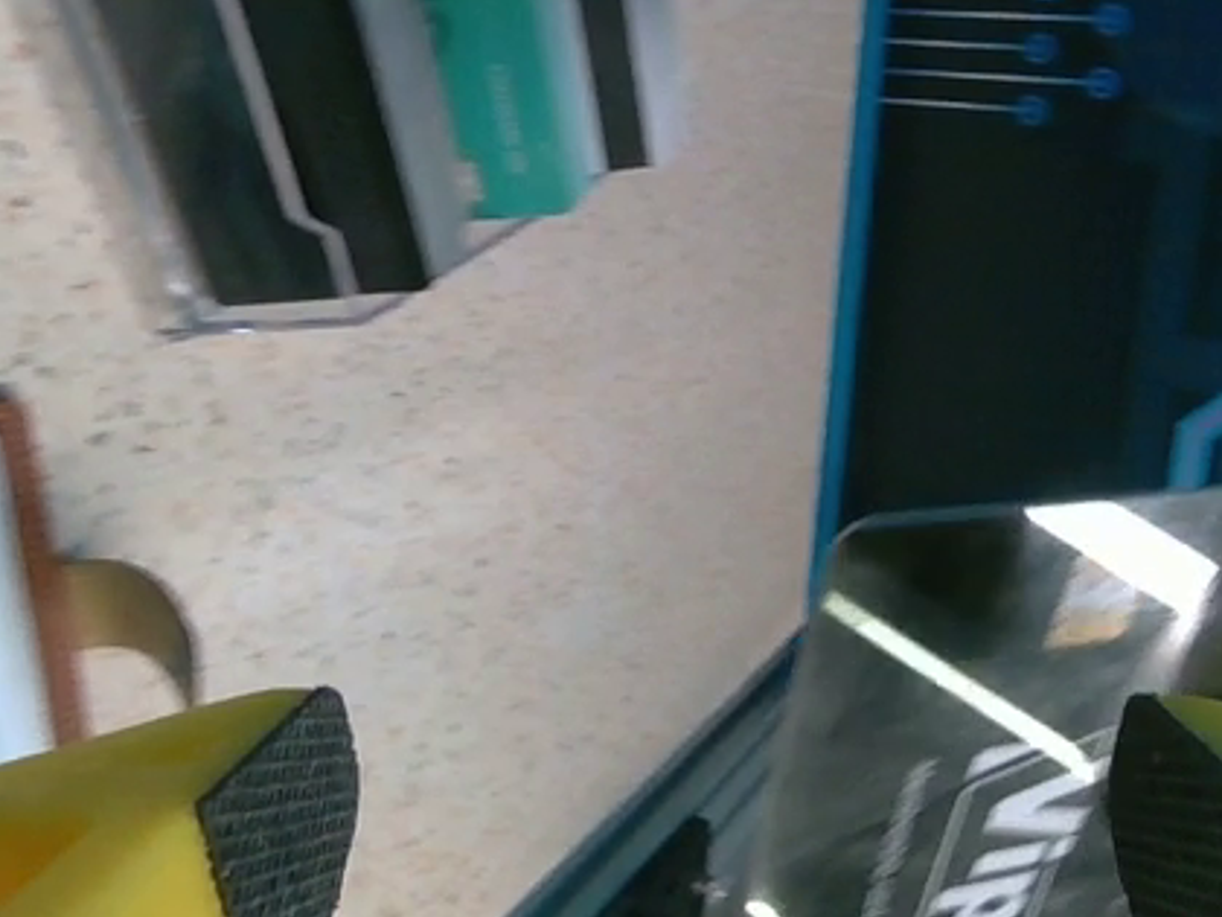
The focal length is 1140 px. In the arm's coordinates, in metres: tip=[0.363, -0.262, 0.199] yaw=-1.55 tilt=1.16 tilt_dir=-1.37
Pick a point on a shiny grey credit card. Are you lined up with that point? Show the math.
Shiny grey credit card: pixel (1037, 772)
Where the gripper would land if lowered straight down: (731, 749)
Error right in the picture ≈ 0.024 m
Error up in the picture ≈ -0.011 m
Picture right, in the arm's axes = (cos(yaw), sin(yaw)) = (cos(-1.55), sin(-1.55)) = (0.021, -1.000)
Picture up, in the arm's axes = (-sin(yaw), cos(yaw)) = (1.000, 0.021)
Move = error right × picture right + error up × picture up = 0.024 × (0.021, -1.000) + (-0.011) × (1.000, 0.021) = (-0.010, -0.024) m
Goal = tip + move = (0.363, -0.262) + (-0.010, -0.024) = (0.353, -0.286) m
Length of the move = √((-0.010)² + (-0.024)²) = 0.026 m
Lined up (within 0.02 m)? 0.026 ≥ 0.02, so no
